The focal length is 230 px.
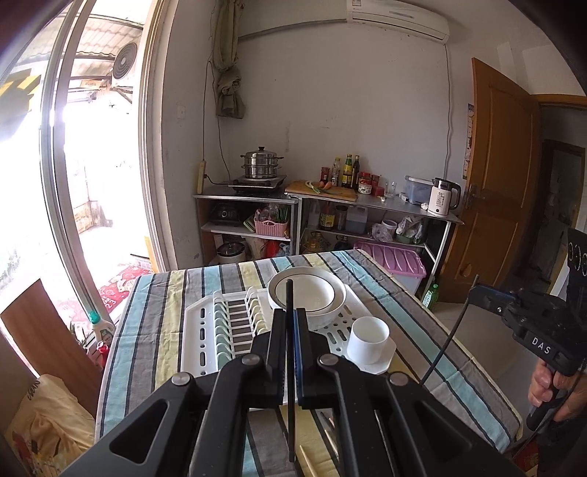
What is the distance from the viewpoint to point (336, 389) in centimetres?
6.5

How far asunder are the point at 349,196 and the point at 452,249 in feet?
2.869

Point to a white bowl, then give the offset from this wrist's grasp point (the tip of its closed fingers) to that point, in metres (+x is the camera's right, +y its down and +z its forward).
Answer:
[306, 297], offset (0.033, 0.050, 0.331)

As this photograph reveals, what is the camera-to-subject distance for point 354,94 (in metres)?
1.338

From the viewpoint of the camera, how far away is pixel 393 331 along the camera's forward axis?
44.5 cm

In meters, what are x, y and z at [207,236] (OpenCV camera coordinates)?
(-0.658, -0.161, 1.700)

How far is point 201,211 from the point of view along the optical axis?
156.3 centimetres

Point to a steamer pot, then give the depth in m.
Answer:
(261, 167), 1.449 m

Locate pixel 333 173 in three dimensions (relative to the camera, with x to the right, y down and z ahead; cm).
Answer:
(32.8, -63.8, 162.9)

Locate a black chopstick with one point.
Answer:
(291,422)

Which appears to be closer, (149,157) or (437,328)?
(437,328)

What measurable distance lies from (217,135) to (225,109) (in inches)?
9.56

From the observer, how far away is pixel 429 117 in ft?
4.122

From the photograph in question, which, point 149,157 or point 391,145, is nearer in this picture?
point 149,157

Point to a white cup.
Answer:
[369, 339]

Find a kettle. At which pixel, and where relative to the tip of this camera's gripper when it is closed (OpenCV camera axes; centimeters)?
[442,196], offset (94.5, -40.9, 100.7)

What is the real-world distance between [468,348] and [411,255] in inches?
33.88

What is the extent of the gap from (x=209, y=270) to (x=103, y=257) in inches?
88.81

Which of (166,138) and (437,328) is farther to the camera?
(166,138)

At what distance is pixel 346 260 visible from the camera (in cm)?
71.1

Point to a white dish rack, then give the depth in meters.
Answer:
(200, 330), 0.421 meters

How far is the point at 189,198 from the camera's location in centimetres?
140.0

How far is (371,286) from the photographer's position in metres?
0.590
